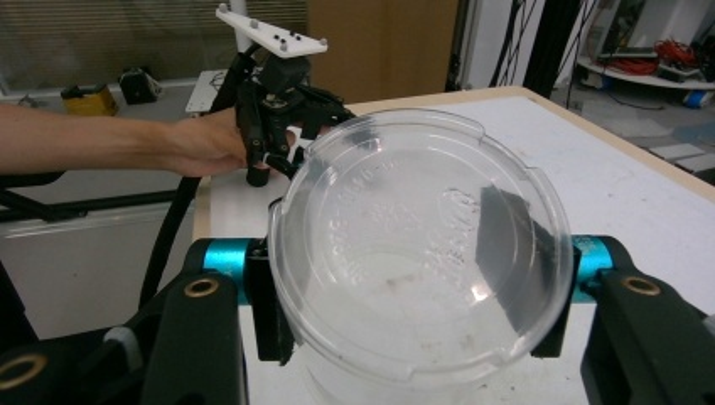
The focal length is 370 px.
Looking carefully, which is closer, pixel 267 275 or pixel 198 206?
pixel 267 275

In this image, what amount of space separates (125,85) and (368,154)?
2.64 meters

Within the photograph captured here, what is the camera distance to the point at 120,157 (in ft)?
1.16

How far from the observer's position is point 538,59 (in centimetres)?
127.9

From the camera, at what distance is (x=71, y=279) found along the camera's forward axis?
1.14 meters

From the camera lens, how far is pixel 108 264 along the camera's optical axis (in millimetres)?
1192

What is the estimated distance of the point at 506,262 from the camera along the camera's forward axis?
8.2 cm

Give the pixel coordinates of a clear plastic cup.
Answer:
(422,253)

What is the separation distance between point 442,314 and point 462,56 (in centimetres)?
235.9

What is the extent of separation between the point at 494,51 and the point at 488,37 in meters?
0.11

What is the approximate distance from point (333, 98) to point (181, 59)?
229.1cm

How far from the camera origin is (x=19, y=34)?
6.288 feet

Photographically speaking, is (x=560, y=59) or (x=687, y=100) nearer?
(x=560, y=59)

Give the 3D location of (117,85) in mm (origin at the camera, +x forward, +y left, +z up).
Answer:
(2214, 1459, 711)

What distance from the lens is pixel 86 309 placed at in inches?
41.37

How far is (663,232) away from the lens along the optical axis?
0.34 metres

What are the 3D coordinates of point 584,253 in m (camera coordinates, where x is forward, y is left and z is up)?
(0.082, -0.051, -0.012)

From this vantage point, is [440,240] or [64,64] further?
[64,64]
